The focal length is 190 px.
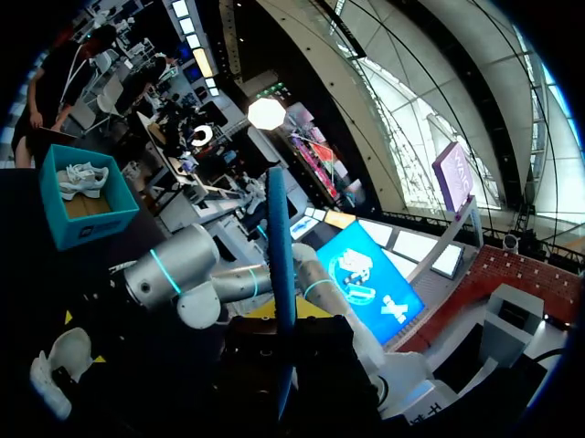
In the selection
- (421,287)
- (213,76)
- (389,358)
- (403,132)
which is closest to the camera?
(389,358)

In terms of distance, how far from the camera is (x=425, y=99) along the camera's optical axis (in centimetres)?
294.0

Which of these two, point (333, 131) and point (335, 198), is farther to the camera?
point (335, 198)

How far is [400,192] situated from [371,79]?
3556 millimetres

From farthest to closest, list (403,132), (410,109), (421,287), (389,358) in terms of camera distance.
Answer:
1. (403,132)
2. (410,109)
3. (421,287)
4. (389,358)

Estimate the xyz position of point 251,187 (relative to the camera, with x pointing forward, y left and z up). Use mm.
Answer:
(3219, 666, 613)

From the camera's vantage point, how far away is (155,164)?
2.642 meters

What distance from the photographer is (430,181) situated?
159.54 inches

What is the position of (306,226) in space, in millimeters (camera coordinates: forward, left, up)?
(6495, -530, -113)

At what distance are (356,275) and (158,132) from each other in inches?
97.14

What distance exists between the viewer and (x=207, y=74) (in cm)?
477.2

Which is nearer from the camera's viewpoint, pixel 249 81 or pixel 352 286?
pixel 352 286

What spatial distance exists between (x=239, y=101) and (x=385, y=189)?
18.578ft

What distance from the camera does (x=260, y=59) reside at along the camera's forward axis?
14.877 ft

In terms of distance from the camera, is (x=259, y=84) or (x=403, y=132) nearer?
(x=403, y=132)

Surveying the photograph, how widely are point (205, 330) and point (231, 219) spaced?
63.61 inches

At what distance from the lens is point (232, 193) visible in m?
3.703

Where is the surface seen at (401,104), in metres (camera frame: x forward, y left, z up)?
(3.679, -2.855, 3.071)

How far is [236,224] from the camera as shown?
212.5cm

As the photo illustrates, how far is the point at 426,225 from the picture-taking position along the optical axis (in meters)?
4.168

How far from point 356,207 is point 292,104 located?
4.029m

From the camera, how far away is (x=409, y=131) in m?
3.988

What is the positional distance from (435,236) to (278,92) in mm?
5903
